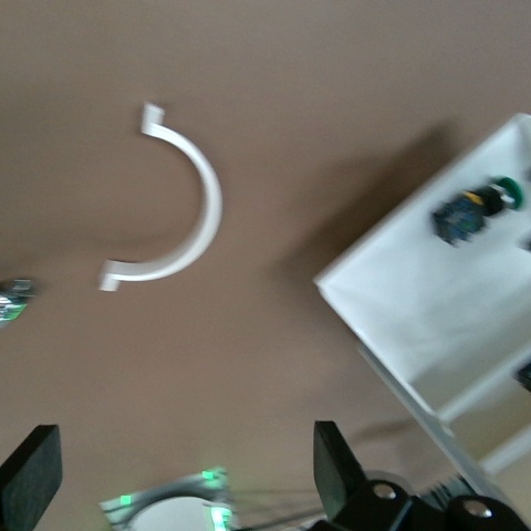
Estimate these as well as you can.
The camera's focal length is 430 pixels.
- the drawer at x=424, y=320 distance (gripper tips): 43 centimetres
